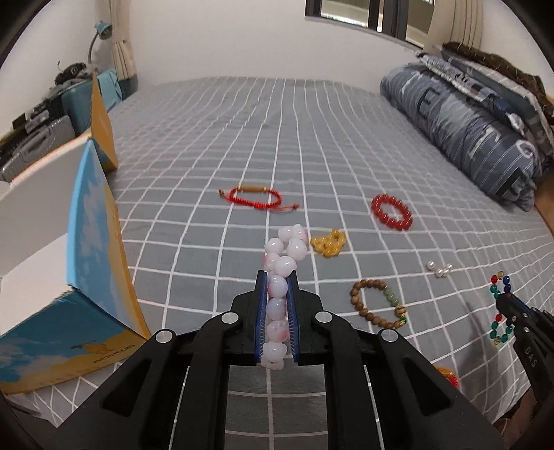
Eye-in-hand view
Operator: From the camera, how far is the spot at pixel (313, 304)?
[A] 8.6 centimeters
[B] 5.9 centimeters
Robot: A
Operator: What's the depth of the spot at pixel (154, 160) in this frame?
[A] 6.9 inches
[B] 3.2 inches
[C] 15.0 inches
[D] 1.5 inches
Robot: C
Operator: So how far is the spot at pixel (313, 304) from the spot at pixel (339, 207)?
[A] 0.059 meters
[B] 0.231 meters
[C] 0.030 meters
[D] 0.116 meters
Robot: B
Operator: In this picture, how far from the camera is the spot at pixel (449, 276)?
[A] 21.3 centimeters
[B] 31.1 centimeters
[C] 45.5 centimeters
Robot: A
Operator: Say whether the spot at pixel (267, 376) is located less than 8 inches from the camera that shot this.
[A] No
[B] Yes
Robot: B
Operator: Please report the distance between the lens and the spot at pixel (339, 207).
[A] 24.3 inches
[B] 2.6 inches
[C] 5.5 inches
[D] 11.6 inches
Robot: D
